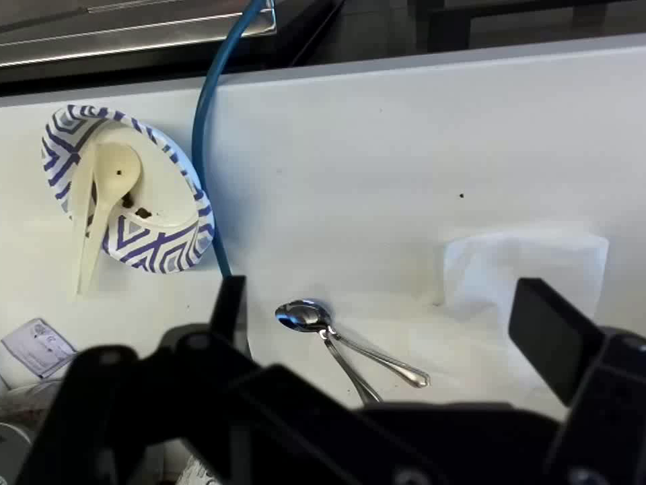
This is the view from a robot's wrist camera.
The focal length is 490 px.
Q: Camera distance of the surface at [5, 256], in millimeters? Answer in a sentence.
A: The surface at [5, 256] has a depth from the camera of 469 mm.
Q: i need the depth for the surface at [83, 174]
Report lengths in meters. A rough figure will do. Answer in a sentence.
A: Looking through the camera, the surface at [83, 174] is about 0.38 m away.
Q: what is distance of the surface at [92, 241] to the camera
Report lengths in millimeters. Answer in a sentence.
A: The distance between the lens and the surface at [92, 241] is 408 mm.
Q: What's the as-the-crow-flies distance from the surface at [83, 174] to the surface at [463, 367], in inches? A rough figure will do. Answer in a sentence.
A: In the real scene, the surface at [83, 174] and the surface at [463, 367] are separated by 15 in, point to point.
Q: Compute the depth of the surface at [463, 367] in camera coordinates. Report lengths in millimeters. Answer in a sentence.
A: From where the picture was taken, the surface at [463, 367] is about 477 mm away.
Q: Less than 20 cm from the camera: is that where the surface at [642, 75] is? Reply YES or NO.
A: NO
